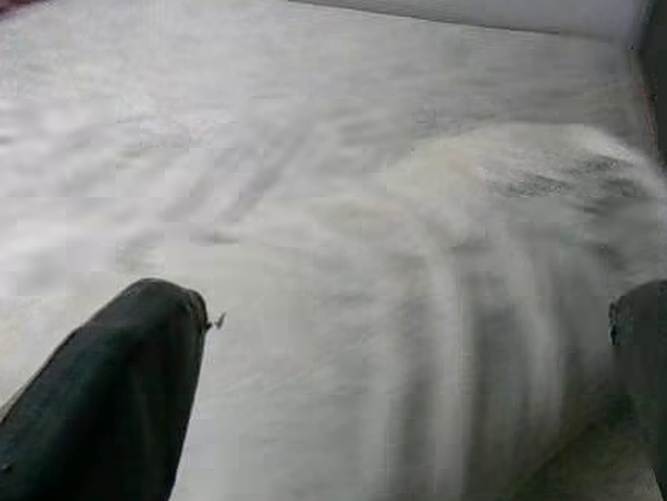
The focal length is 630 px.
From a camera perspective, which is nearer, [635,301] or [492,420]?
[635,301]

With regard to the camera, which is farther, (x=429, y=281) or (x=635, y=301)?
(x=429, y=281)

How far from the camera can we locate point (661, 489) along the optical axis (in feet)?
0.29

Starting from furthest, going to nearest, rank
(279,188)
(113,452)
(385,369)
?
(279,188), (385,369), (113,452)

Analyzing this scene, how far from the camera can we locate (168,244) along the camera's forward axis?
0.69 meters

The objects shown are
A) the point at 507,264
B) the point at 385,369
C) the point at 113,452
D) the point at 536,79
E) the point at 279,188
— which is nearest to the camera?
the point at 113,452

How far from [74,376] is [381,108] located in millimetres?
914

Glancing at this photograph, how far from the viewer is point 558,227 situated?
448 millimetres

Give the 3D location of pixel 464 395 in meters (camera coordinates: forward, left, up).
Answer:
(0.354, -0.075, -0.083)

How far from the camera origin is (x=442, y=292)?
15.31 inches

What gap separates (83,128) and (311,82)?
353 mm

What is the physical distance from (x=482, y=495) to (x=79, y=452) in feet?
1.11

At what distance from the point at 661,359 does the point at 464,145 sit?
0.48 metres

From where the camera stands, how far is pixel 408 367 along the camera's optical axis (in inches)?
13.91

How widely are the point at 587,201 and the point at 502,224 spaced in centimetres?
8.8

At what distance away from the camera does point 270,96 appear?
3.214ft

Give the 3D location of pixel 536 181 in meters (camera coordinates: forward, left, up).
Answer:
(0.487, -0.160, 0.054)

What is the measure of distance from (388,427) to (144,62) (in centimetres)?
91.9

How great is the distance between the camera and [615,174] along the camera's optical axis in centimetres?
51.4

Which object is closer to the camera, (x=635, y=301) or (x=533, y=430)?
(x=635, y=301)

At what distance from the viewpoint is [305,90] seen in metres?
1.00

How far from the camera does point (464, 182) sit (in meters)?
0.48

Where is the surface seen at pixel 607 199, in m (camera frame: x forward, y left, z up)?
(0.486, -0.216, 0.040)
